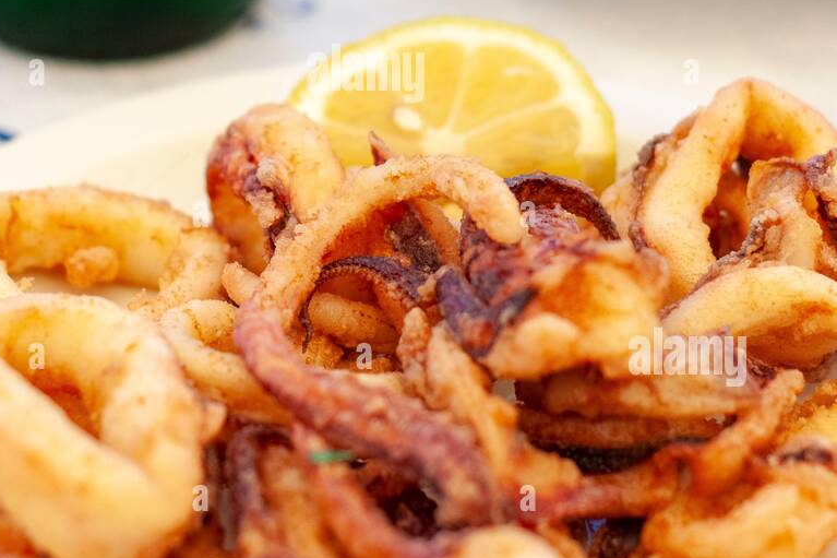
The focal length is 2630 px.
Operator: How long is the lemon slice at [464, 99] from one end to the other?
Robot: 0.05 metres
